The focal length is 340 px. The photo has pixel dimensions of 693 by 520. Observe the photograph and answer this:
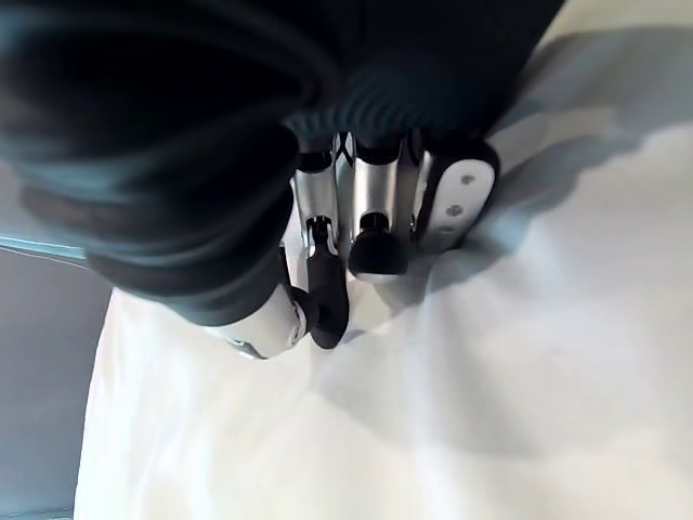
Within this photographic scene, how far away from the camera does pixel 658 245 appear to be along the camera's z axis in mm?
80

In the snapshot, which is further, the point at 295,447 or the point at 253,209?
the point at 295,447

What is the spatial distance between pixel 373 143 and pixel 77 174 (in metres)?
0.073

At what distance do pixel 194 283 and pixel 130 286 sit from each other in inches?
0.49

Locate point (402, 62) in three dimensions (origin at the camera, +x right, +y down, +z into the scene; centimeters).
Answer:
(1.3, -4.0, 6.3)

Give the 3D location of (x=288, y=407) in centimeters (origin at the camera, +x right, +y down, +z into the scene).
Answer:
(-2.1, 6.7, 17.4)

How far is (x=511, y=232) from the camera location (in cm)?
10.1

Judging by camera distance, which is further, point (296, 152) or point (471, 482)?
point (471, 482)

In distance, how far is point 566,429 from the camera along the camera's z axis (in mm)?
87

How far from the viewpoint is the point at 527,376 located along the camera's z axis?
0.306 ft

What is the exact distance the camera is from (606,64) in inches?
3.54

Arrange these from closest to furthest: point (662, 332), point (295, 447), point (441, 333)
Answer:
point (662, 332), point (441, 333), point (295, 447)

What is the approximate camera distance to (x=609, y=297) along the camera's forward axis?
0.277ft

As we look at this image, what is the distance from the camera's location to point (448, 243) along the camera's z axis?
0.112 metres

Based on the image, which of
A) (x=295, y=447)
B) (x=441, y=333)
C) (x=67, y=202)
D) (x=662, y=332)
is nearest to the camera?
(x=67, y=202)

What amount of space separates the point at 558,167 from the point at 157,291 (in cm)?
10.7

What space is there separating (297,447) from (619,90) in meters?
0.173

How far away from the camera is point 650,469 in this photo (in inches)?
3.01

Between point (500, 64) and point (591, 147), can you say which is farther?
point (591, 147)

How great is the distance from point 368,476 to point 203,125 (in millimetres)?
133

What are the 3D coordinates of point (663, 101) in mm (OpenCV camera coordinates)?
(80, -42, 81)

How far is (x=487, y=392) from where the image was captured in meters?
0.099

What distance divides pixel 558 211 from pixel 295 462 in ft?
0.478
